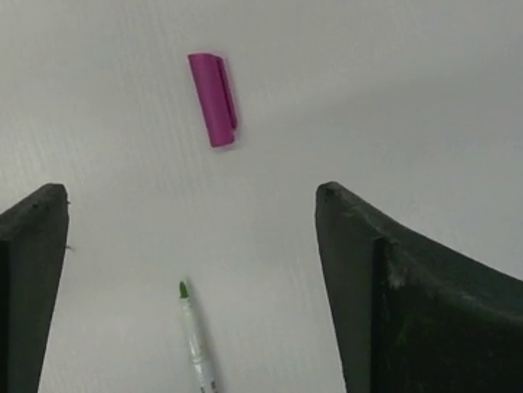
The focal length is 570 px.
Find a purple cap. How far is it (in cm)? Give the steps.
Location: (209, 73)
Edges: (204, 53), (226, 143)
Size in pixels = √((226 - 204)² + (143 - 53)²) = 93 px
Real size ≈ 4.0 cm
Depth = focal length · real size / size in pixels = 570 · 4.0 / 93 = 24.5 cm
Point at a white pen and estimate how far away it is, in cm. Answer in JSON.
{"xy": [200, 358], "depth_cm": 25.6}
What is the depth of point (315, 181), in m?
0.252
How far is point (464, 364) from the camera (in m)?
0.067
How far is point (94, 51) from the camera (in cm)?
25.9
